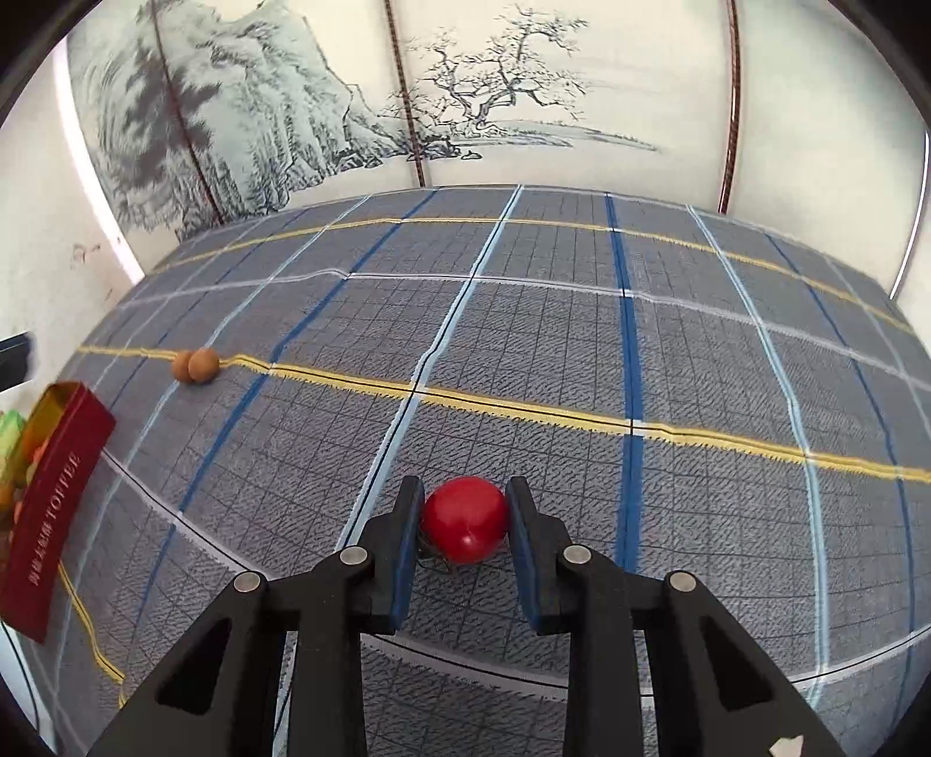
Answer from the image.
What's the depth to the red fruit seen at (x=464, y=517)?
10.5 centimeters
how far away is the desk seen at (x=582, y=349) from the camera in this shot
18.2 centimeters
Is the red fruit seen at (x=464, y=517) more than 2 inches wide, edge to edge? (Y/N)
N
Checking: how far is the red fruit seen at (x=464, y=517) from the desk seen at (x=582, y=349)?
11.7 centimeters
